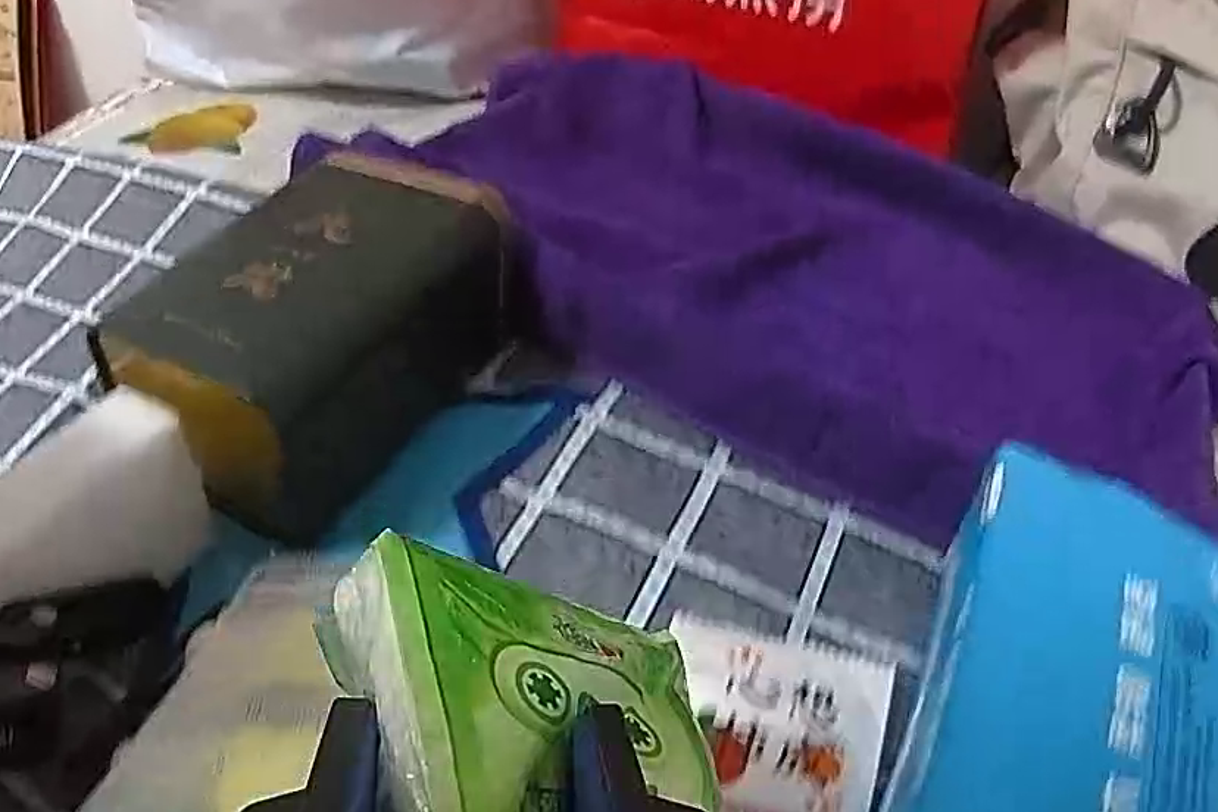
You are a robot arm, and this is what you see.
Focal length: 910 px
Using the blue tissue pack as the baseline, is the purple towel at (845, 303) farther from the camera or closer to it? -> farther
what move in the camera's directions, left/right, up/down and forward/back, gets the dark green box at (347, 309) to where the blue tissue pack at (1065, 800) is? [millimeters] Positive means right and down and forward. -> (151, 111, -101)
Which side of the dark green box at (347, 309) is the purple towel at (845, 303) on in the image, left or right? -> right
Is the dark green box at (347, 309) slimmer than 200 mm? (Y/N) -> Y.
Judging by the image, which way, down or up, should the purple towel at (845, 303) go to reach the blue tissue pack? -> down
